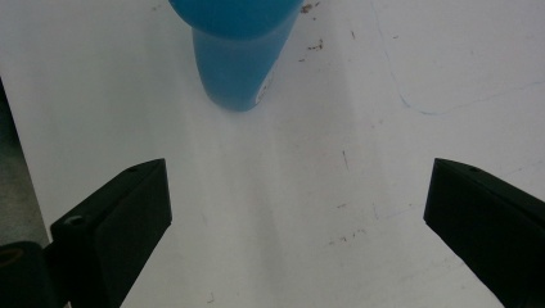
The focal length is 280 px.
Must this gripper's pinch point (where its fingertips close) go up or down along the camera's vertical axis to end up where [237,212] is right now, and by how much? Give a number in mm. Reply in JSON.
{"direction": "down", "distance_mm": 41}

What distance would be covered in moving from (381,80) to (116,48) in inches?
8.57

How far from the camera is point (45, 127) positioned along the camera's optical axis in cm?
20.8

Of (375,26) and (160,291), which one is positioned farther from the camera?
(375,26)

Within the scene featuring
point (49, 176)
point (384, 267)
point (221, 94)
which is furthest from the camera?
point (384, 267)

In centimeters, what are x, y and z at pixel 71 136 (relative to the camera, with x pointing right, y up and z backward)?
(-15.2, 1.3, -21.0)

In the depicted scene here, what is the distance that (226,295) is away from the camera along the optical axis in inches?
8.68

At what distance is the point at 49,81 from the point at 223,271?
0.646 ft

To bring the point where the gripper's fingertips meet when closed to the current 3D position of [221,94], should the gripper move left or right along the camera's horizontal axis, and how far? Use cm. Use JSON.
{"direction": "left", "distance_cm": 4.0}

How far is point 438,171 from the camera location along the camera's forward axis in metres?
0.090

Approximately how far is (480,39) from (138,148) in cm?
31.3

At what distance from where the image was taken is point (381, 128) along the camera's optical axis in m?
0.240

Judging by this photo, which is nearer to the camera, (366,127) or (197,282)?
(197,282)

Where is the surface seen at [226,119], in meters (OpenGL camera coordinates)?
(-0.036, 0.027, -0.224)

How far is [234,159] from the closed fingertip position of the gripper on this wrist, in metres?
0.118

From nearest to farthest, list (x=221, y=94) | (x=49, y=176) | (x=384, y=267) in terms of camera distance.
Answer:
(x=221, y=94) → (x=49, y=176) → (x=384, y=267)

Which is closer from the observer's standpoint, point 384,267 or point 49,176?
point 49,176

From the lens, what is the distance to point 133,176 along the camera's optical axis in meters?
0.081

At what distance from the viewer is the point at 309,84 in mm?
233

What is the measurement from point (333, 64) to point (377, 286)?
7.56 inches

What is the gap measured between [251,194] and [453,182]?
0.160 m

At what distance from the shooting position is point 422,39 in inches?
9.71

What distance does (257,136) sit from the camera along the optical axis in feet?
0.745

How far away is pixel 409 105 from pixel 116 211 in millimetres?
243

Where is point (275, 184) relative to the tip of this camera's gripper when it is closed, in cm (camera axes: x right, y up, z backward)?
(-0.6, -1.8, -11.5)

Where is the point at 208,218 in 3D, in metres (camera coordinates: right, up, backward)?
(-0.050, -0.052, -0.221)

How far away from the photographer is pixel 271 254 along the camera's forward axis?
0.740 feet
